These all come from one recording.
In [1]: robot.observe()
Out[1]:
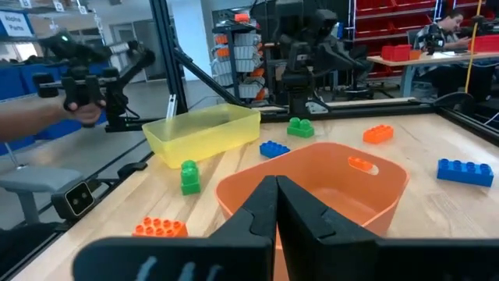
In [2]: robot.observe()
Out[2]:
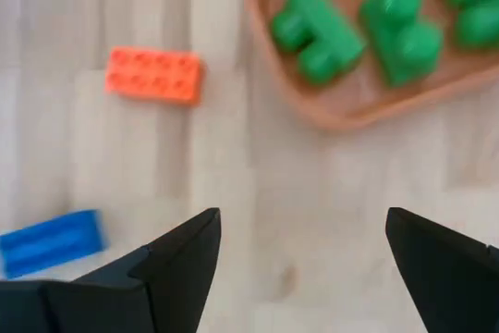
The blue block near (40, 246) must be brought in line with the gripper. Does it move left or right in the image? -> right
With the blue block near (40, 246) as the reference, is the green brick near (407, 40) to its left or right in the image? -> right
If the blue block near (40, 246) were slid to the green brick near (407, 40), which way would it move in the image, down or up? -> up
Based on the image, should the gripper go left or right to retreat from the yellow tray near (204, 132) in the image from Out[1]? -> right
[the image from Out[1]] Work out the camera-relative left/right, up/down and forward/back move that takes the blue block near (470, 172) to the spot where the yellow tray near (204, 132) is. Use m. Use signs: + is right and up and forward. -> (-0.424, +0.066, +0.173)
